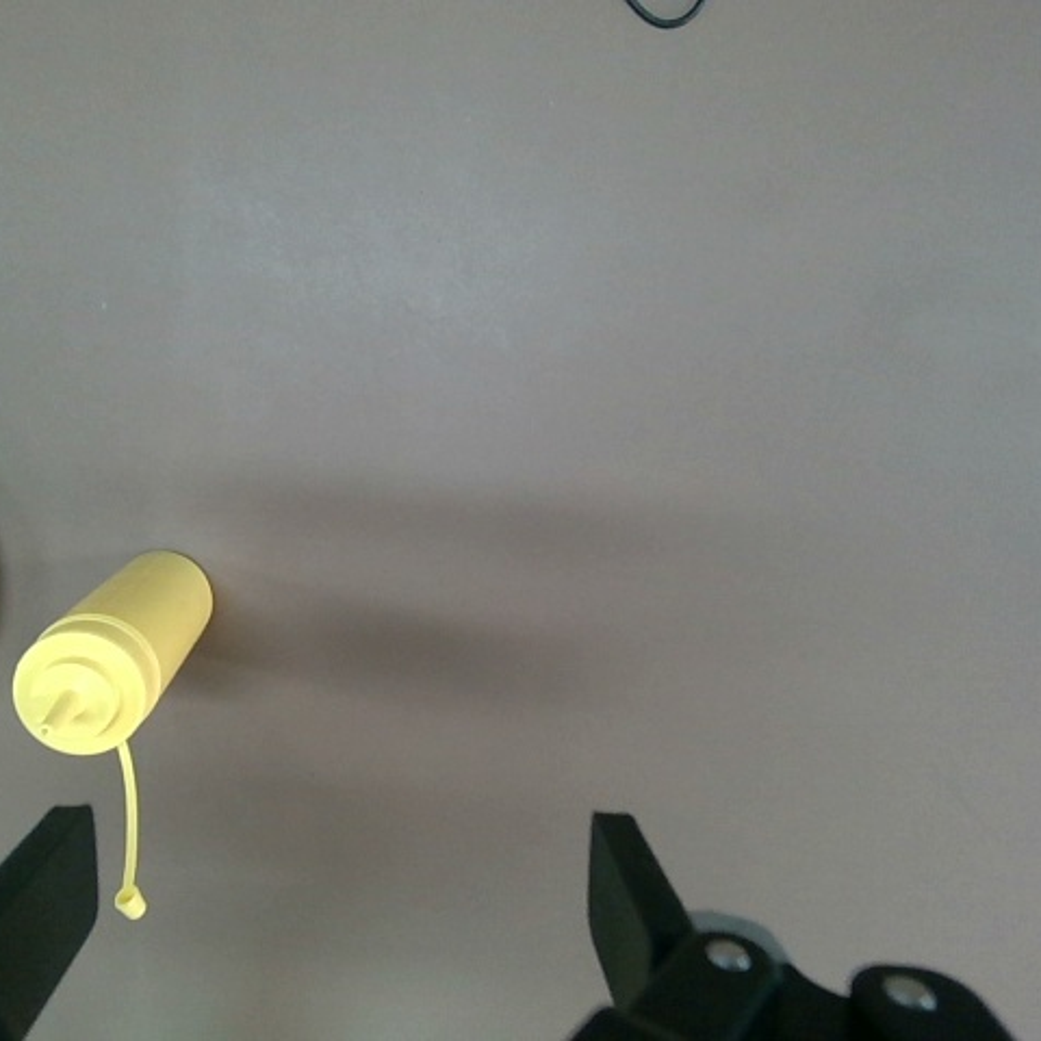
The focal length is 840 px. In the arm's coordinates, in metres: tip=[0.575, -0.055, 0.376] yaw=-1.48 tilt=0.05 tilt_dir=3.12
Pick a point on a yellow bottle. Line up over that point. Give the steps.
Yellow bottle: pixel (94, 673)
Going straight down, the gripper lands at: (386, 522)
Gap right in the picture ~ -0.130 m
Gap up in the picture ~ -0.041 m
Picture right, in the arm's axes = (cos(yaw), sin(yaw)) = (cos(-1.48), sin(-1.48)) = (0.091, -0.996)
Picture up, in the arm's axes = (-sin(yaw), cos(yaw)) = (0.996, 0.091)
Move = gap right * picture right + gap up * picture up = -0.130 * (0.091, -0.996) + (-0.041) * (0.996, 0.091) = (-0.053, 0.126) m
Goal = tip + move = (0.575, -0.055) + (-0.053, 0.126) = (0.522, 0.071) m
Length of the move = sqrt((-0.053)**2 + 0.126**2) = 0.137 m
Lined up already (within 0.02 m)? 0.137 >= 0.02, so no
